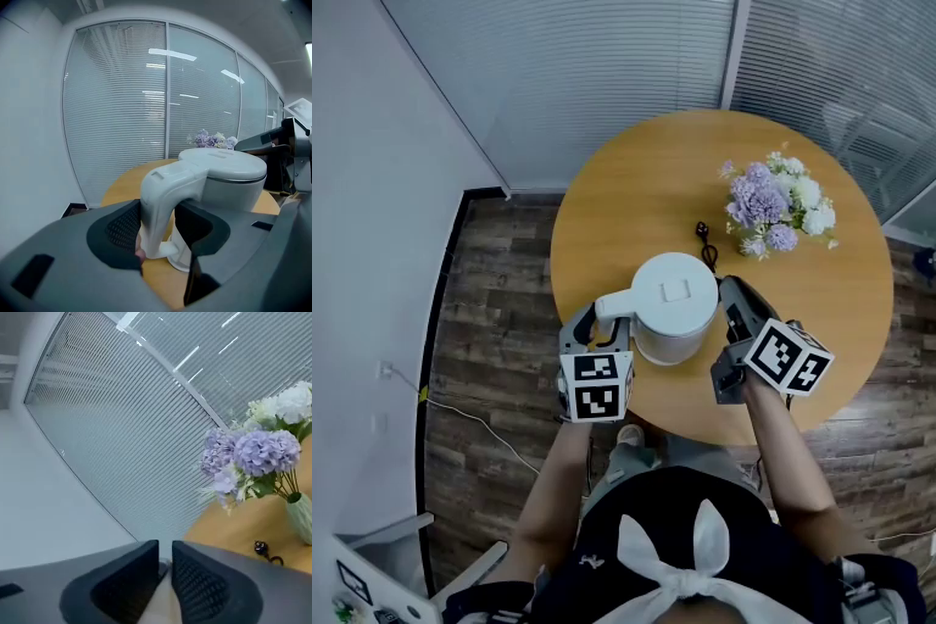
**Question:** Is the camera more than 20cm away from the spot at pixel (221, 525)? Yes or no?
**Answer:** yes

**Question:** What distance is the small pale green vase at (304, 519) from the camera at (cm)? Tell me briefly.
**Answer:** 18.8cm or so.

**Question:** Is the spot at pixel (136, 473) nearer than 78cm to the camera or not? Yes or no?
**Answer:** no

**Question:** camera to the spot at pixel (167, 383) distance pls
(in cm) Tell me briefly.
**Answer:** I'd say 74.1cm.

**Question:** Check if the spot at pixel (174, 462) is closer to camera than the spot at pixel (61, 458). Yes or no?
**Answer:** yes

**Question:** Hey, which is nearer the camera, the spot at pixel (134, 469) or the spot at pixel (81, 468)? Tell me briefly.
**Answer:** The spot at pixel (134, 469), I think.

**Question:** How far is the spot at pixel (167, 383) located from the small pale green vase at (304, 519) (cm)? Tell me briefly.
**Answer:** About 78.9cm, straight-line.

